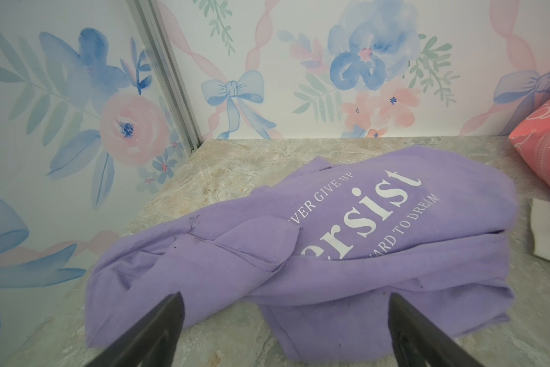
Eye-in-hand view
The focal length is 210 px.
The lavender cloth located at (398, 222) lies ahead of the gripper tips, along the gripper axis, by 10.2cm.
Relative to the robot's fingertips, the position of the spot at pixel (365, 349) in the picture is lower.
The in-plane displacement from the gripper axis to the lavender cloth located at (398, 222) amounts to 11.2cm to the right and 3.4cm down.
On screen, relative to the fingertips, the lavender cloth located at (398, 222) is higher.
